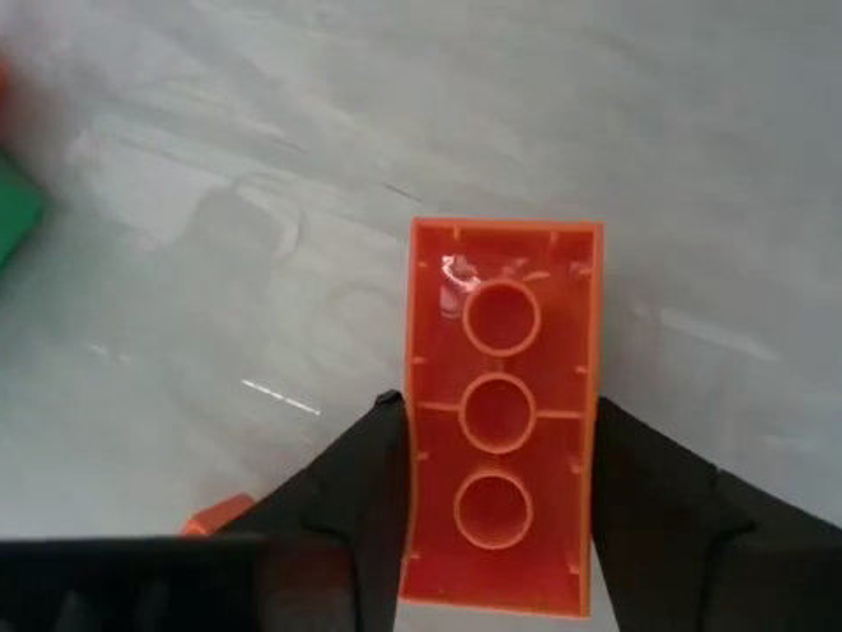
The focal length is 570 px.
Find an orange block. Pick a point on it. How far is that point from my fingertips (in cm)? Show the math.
Where the fingertips would meet: at (496, 420), depth: about 11.0 cm
Orange block: at (506, 274), depth: about 9.4 cm
Forward = object depth - fingertip depth = 9.4 - 11.0 = -1.6 cm
Right of the fingertips: about 0.0 cm
Down from the fingertips: about -2.7 cm
Distance = sqrt(forward^2 + right^2 + down^2) = sqrt((-1.6)^2 + 0.0^2 + (-2.7)^2) = 3.1 cm
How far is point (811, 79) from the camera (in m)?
0.105
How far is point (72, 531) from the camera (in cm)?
12.8
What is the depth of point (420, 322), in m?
0.095
